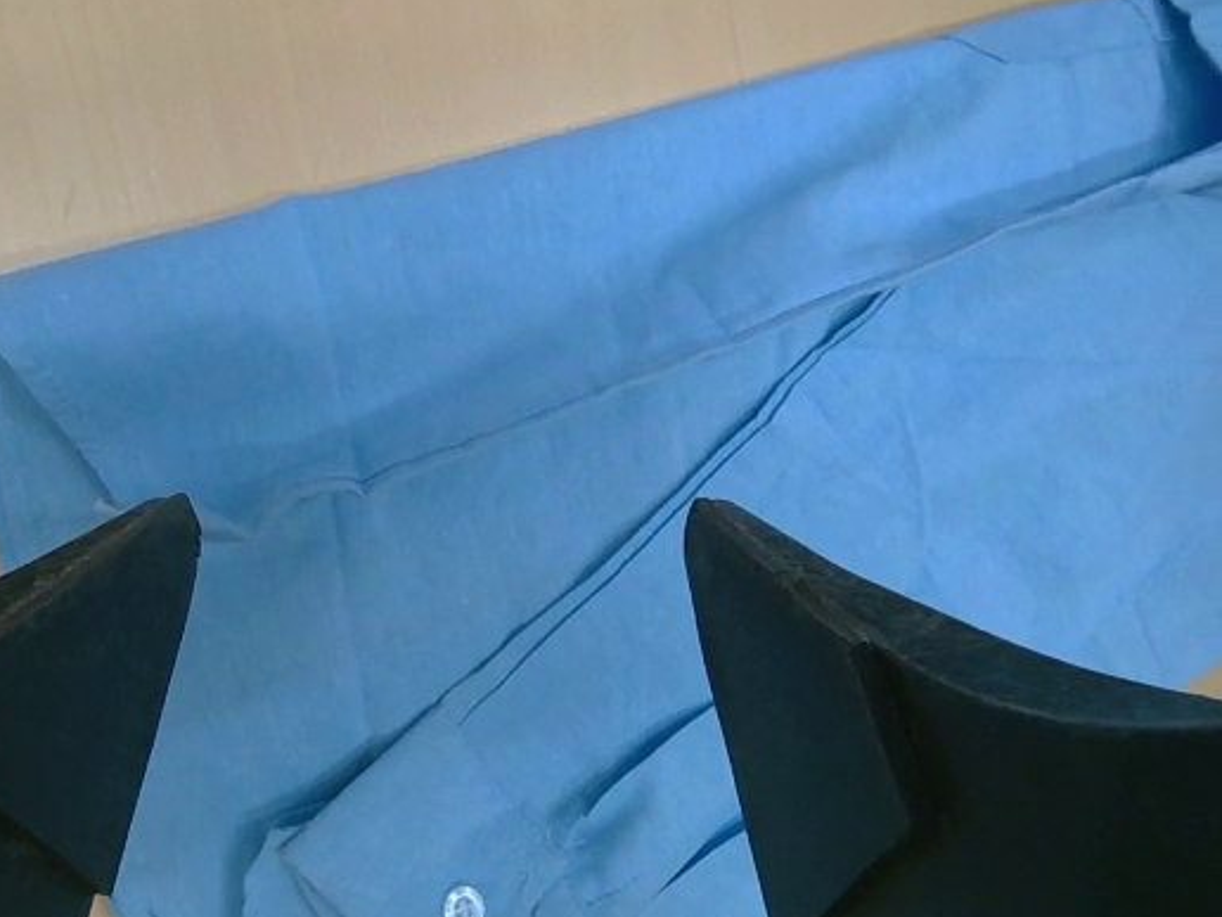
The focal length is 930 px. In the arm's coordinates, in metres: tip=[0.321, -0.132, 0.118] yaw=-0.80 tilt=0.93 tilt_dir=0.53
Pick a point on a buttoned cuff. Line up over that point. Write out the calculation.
Buttoned cuff: pixel (465, 906)
Going straight down, the gripper lands at: (338, 477)
Offset right in the picture ≈ 0.035 m
Offset up in the picture ≈ -0.119 m
Picture right, in the arm's axes = (cos(yaw), sin(yaw)) = (cos(-0.80), sin(-0.80)) = (0.697, -0.717)
Picture up, in the arm's axes = (-sin(yaw), cos(yaw)) = (0.717, 0.697)
Move = offset right · picture right + offset up · picture up = 0.035 · (0.697, -0.717) + (-0.119) · (0.717, 0.697) = (-0.061, -0.108) m
Target = tip + move = (0.321, -0.132) + (-0.061, -0.108) = (0.260, -0.240) m
Length of the move = √((-0.061)² + (-0.108)²) = 0.124 m
Already lined up (within 0.02 m)? 0.124 ≥ 0.02, so no
